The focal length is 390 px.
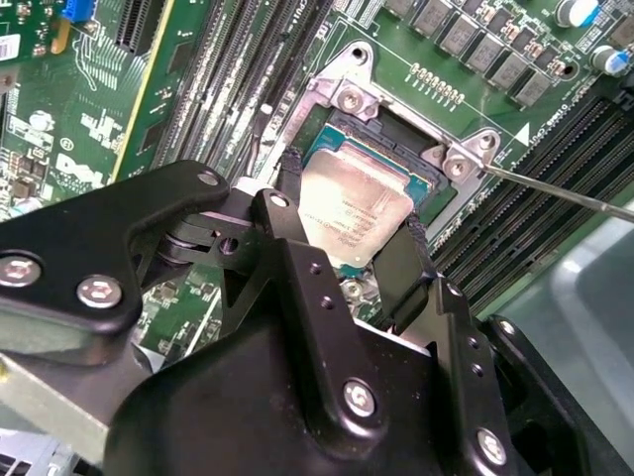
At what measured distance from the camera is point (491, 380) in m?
0.084

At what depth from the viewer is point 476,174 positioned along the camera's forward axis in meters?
0.148

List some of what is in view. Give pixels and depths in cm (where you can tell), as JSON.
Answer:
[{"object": "thin wire locking lever", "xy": [559, 190]}, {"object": "cpu", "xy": [360, 217], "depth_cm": 14.8}]

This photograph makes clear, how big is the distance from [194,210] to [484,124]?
10.6cm

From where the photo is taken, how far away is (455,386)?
7.7 centimetres

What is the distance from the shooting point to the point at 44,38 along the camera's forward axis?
4.68 inches

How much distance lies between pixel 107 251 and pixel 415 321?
8.4 cm

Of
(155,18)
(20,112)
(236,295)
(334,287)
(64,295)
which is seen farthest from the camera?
(20,112)

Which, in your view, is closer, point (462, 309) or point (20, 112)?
point (462, 309)

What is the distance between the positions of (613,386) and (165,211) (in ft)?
0.487

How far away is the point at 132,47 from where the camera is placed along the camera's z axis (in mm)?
126

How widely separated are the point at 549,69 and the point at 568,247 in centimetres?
7.5

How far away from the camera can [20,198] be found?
17.3cm

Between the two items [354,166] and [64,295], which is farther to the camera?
[354,166]

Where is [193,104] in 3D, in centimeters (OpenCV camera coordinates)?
(-4.4, -4.7, 14.1)

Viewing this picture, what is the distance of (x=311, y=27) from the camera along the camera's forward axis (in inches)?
4.96

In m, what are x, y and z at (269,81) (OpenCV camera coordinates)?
(-0.016, -0.053, 0.136)

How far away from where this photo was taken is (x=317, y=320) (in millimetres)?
72
